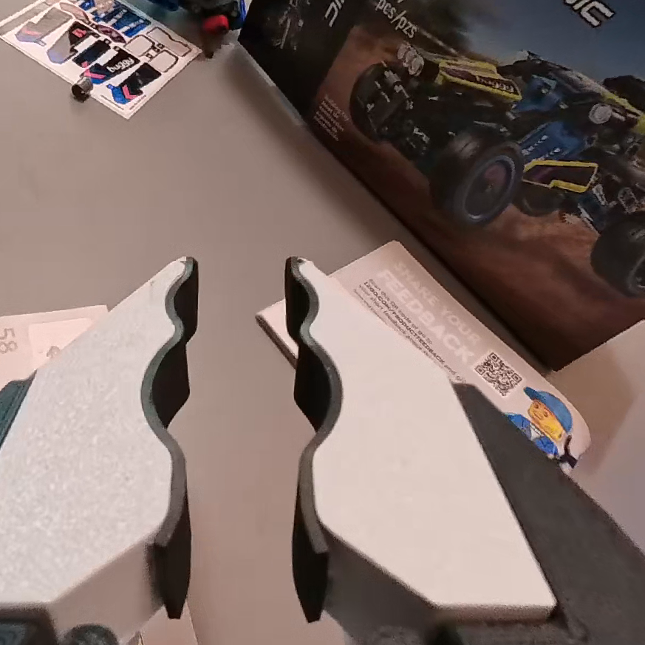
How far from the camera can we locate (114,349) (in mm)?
96

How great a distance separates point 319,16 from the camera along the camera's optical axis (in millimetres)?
305

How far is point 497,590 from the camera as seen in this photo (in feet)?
0.224

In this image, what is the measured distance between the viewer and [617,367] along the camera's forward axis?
0.355m

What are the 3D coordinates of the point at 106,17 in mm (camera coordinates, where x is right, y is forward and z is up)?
(-120, 309, 167)

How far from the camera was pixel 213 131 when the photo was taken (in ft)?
0.991

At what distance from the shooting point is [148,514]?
0.230 feet

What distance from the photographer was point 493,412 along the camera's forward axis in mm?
93

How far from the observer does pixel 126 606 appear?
2.68 inches

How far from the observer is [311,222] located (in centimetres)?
30.1
